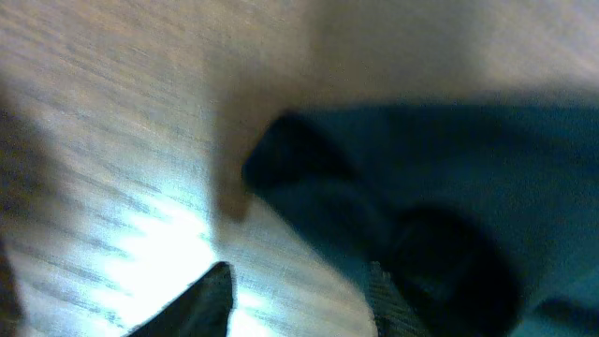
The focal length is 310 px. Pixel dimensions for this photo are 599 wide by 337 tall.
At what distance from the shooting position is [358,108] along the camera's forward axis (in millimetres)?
113

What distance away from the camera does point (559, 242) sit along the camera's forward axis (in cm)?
12.8

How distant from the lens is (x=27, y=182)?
4.00 inches

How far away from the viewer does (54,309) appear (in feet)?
0.36

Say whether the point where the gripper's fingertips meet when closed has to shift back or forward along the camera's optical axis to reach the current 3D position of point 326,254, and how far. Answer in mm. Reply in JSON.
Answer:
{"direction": "forward", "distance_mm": 25}

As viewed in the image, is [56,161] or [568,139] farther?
[568,139]

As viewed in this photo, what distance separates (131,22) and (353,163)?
0.09 m

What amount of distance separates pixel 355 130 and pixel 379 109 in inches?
0.52

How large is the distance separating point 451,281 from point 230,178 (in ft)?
0.32

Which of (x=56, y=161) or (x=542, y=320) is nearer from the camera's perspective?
(x=56, y=161)

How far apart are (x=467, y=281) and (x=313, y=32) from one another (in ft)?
0.38

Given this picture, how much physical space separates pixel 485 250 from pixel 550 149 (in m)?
0.05

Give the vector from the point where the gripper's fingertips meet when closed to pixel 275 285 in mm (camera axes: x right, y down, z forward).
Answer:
(-10, 13, 25)

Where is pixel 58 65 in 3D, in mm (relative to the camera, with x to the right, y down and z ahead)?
(-79, -33, 97)

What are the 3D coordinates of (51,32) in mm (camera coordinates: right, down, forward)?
(-80, -43, 95)

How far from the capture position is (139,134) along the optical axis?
0.10 metres

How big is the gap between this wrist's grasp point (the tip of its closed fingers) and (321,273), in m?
0.03

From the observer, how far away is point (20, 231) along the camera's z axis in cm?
10.4

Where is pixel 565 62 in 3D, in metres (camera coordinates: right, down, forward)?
(0.107, -0.043, 0.122)

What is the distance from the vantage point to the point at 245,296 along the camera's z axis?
0.391 ft

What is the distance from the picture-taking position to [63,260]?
0.353 feet

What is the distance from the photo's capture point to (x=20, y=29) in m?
0.09

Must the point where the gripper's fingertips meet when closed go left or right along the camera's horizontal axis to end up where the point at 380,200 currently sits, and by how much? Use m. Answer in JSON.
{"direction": "right", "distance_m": 0.031}

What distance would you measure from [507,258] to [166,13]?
0.16 metres
